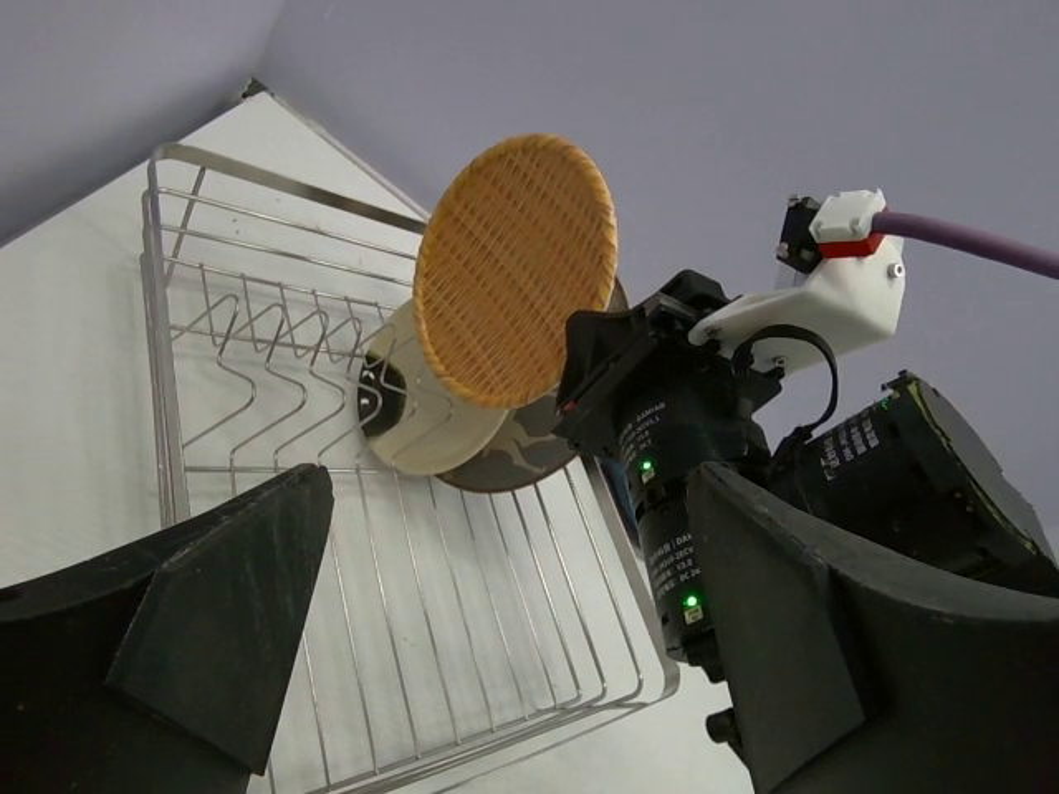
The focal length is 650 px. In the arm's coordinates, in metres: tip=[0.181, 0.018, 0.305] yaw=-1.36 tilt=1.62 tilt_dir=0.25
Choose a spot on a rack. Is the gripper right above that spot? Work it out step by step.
Rack: at (201, 316)
Going straight down, the gripper lands at: (160, 754)
Error right in the image ≈ -0.075 m, ignoring height (the point only appears right of the landing spot because of the viewpoint)
Error up in the image ≈ 0.275 m
Image right, in the arm's axes = (cos(yaw), sin(yaw)) = (cos(-1.36), sin(-1.36)) = (0.209, -0.978)
Image up, in the arm's axes = (-sin(yaw), cos(yaw)) = (0.978, 0.209)
Move = error right × image right + error up × image up = -0.075 × (0.209, -0.978) + 0.275 × (0.978, 0.209) = (0.253, 0.131) m
Goal = tip + move = (0.181, 0.018) + (0.253, 0.131) = (0.434, 0.149) m
Distance to move = √(0.253² + 0.131²) = 0.285 m
Lined up (within 0.02 m)? 0.285 ≥ 0.02, so no
